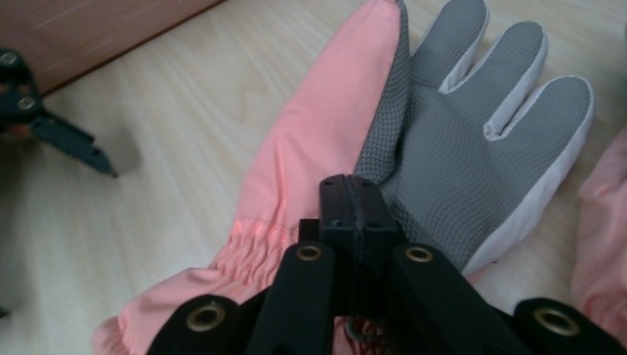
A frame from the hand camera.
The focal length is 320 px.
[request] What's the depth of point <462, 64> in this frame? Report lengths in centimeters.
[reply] 16.2 cm.
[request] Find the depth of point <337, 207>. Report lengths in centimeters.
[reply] 8.5 cm.
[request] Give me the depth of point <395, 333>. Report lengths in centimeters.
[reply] 7.0 cm.
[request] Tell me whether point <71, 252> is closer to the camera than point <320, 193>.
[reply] No.
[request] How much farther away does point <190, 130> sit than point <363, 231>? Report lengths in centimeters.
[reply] 11.5 cm.
